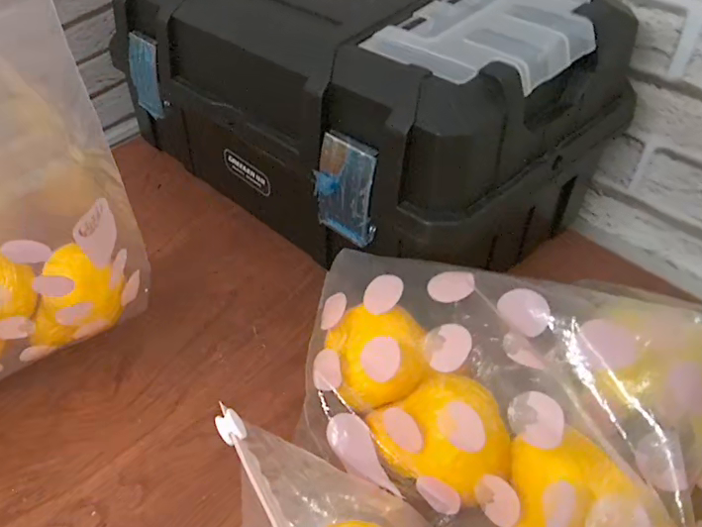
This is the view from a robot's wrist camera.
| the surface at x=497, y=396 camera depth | 386 millimetres. |
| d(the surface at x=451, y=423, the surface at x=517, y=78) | 191 millimetres. |
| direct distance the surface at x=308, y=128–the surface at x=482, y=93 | 113 millimetres. |
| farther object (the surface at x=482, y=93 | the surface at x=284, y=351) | The surface at x=284, y=351. |
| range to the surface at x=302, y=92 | 479 millimetres. |
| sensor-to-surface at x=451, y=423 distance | 386 millimetres. |
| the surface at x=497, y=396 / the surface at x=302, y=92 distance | 226 millimetres. |
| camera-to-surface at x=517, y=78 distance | 438 millimetres. |
